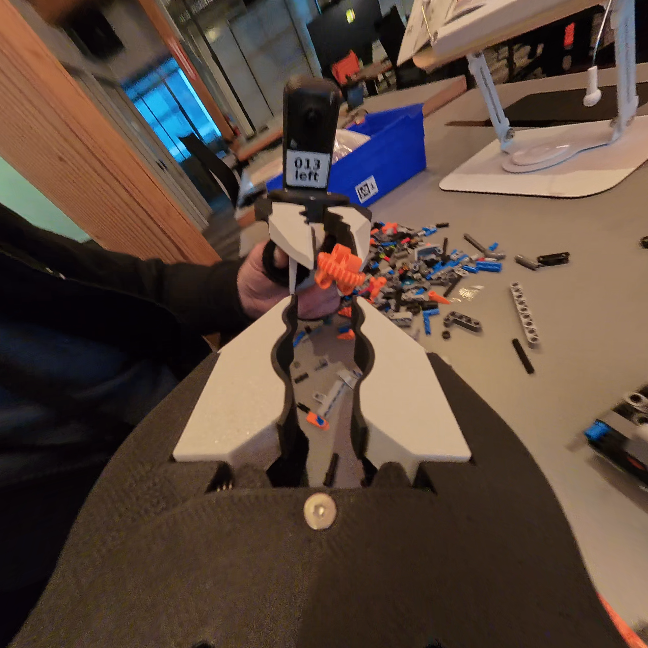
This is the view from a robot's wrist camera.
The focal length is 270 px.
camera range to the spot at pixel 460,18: 30.7 centimetres
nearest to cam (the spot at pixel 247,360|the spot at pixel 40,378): The spot at pixel 247,360
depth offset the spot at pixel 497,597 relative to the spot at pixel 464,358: -18.8 centimetres
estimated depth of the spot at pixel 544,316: 22.1 centimetres
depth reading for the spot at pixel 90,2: 360.5 centimetres
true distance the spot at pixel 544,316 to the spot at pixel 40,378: 42.4 centimetres
